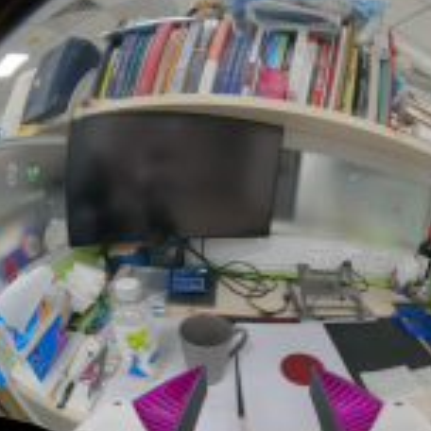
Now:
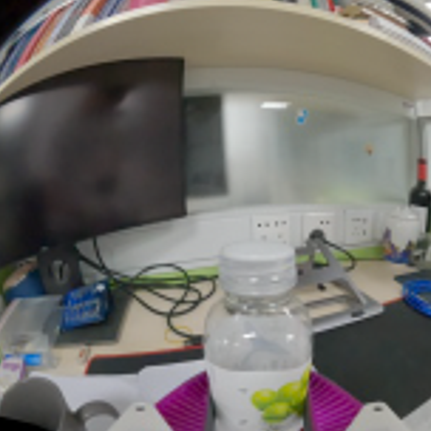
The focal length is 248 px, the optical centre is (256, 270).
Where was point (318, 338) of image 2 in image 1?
[334, 326]
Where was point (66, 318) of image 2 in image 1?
[174, 286]
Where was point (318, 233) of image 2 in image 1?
[348, 263]
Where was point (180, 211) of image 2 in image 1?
[264, 231]
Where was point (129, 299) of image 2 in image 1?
[216, 281]
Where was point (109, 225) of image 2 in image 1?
[220, 233]
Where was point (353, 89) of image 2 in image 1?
[395, 161]
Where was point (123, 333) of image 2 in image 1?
[217, 302]
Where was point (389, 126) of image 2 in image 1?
[417, 191]
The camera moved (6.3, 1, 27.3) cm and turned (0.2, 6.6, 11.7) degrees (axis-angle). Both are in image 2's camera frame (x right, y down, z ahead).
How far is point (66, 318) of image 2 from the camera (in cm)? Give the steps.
In image 1: (174, 286)
Lens distortion: too large to triangulate
Depth by eye ~ 33.8 cm
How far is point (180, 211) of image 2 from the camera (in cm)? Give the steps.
In image 1: (264, 231)
Lens distortion: too large to triangulate
Depth by eye ~ 42.8 cm
